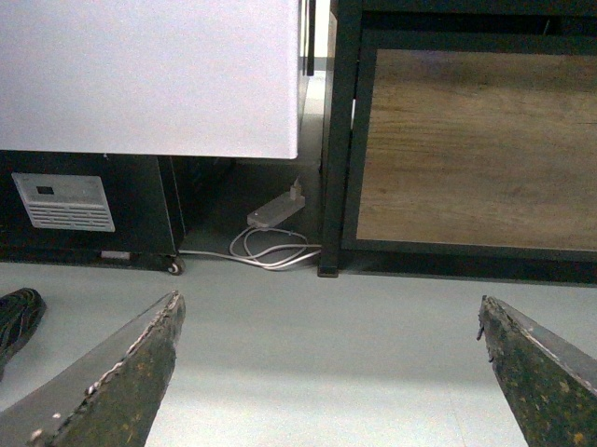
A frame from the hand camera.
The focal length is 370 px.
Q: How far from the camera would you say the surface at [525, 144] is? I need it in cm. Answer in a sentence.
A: The estimated depth of the surface at [525, 144] from the camera is 76.2 cm.
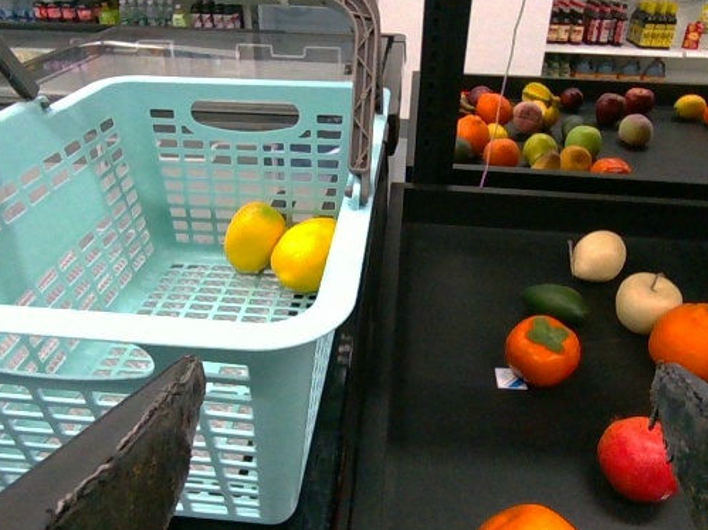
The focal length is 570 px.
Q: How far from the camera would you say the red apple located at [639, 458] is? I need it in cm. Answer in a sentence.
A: The estimated depth of the red apple located at [639, 458] from the camera is 51.0 cm.
